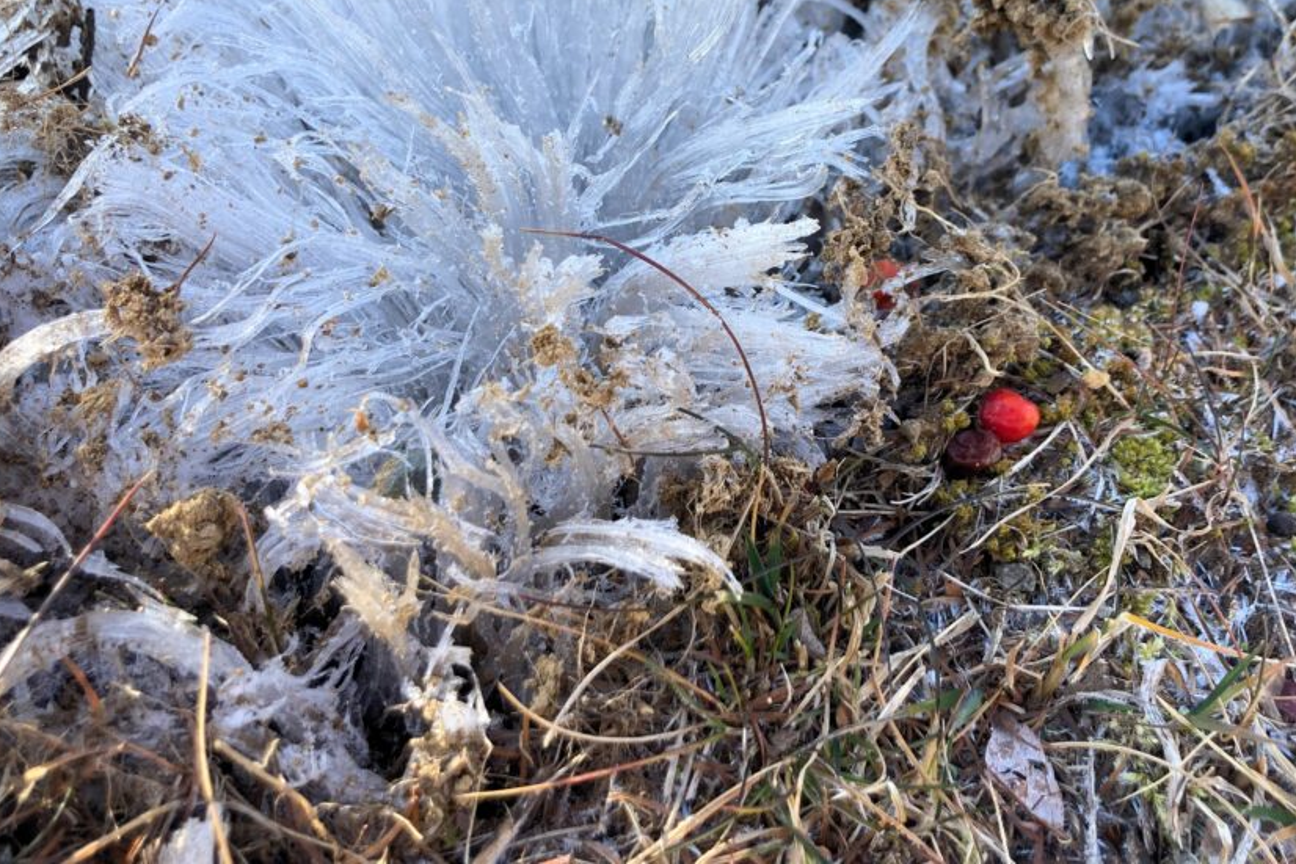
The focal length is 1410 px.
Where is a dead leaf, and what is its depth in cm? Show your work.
Pixel: (1025, 772)
Edge pixels: (995, 718), (1061, 831)
Apparent size = sqrt((1061 - 995)**2 + (831 - 718)**2) = 131 px
Actual size ~ 1.6 cm
Distance = focal length * actual size / apparent size = 1410 * 1.6 / 131 = 17.2 cm
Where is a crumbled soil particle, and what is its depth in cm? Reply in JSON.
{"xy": [1031, 0], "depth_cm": 22.1}
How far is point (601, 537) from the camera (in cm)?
17.4
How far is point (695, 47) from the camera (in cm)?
20.9
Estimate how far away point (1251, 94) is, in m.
0.256
